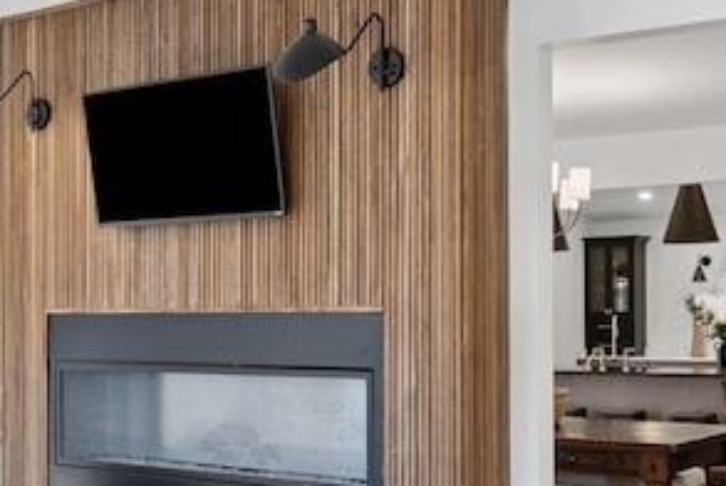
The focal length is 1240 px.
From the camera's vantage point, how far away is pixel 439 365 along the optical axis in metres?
3.67

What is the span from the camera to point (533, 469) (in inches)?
150

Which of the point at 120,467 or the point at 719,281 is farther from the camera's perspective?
the point at 719,281

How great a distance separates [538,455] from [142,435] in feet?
4.71

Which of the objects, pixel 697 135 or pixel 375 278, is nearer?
pixel 375 278

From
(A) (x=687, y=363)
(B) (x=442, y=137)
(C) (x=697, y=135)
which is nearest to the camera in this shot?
(B) (x=442, y=137)

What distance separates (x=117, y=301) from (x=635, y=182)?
4.88 meters

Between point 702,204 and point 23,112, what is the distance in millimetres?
6167

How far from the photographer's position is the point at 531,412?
12.6 feet

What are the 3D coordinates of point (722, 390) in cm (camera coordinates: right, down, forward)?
(241, 100, 861)

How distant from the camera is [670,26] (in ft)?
12.3

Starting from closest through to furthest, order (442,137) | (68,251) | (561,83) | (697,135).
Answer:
1. (442,137)
2. (68,251)
3. (561,83)
4. (697,135)

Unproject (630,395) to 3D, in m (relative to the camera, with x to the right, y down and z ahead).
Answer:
(1.88, 1.08, 8.93)

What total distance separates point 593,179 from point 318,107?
4.87 meters

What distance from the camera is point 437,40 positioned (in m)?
3.75

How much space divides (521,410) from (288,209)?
0.98m

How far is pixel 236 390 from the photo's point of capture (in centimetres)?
416

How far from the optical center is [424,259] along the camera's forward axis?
12.3ft

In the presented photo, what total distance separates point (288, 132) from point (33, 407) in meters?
1.51

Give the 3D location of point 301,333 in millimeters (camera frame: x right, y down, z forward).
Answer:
(-199, 290, 3983)

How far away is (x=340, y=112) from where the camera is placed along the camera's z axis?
3.96 m

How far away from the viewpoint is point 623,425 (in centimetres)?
630

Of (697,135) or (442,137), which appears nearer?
(442,137)
